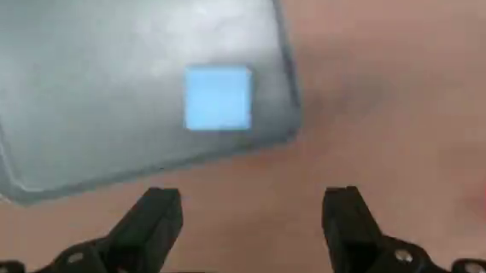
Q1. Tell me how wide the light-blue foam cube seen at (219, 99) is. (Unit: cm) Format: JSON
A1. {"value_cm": 6.4}

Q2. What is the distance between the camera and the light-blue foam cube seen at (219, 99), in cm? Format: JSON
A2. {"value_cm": 31.6}

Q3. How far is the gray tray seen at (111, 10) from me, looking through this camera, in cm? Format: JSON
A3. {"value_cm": 35.4}

